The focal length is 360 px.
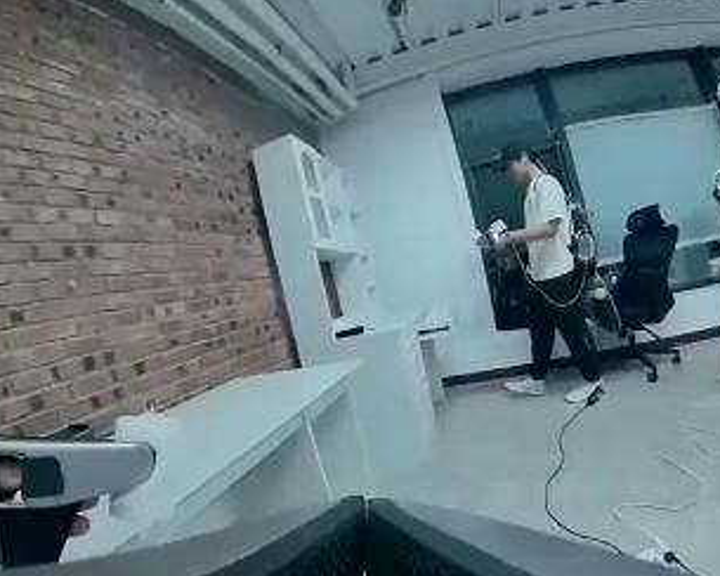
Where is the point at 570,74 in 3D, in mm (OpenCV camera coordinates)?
(1967, -2044, 2862)

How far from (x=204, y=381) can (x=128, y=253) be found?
0.60 metres

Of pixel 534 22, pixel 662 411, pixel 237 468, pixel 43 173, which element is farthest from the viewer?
pixel 534 22

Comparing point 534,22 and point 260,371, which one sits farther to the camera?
point 534,22

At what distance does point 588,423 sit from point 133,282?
7.651 ft

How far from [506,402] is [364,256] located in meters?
1.55

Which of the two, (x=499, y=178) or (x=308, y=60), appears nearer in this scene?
(x=308, y=60)

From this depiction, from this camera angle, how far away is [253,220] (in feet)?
6.75

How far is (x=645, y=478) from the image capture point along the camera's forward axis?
112.3cm

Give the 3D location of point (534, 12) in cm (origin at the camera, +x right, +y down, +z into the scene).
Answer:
(154.3, -247.7, 261.0)

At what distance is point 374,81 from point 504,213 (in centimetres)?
170.2

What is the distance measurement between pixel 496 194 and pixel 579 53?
5.319 ft

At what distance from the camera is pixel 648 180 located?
105.85 inches

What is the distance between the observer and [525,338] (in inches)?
113.20

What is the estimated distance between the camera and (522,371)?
113.24 inches

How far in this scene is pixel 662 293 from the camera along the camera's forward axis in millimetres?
2084

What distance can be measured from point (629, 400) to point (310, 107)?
10.658ft

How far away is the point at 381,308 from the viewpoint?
3.05m

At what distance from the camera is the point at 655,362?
224.3 centimetres

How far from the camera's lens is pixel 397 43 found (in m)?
2.95

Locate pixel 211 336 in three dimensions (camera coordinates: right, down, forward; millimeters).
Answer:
(-664, 211, 1521)

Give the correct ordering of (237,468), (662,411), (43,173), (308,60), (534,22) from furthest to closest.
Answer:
(534,22) > (308,60) > (662,411) > (43,173) > (237,468)

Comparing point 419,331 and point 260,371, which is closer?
point 260,371
